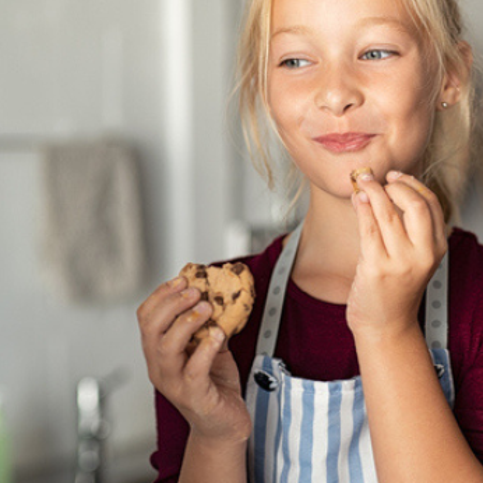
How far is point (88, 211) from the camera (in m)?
1.93
